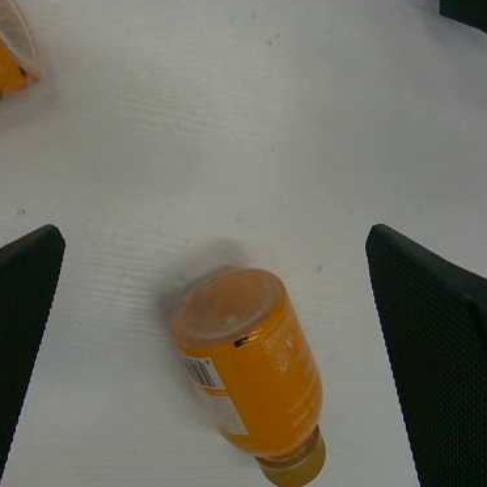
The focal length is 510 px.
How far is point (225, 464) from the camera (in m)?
0.302
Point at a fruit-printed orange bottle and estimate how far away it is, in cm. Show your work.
Pixel: (237, 335)
Edges: (205, 403), (312, 358)
Size in pixels = √((312 - 205)² + (403 - 358)²) = 116 px
Real size ≈ 5.6 cm
Distance from the camera = focal length × real size / size in pixels = 510 × 5.6 / 116 = 24.6 cm
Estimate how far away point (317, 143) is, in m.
0.306
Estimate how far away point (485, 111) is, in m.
0.341
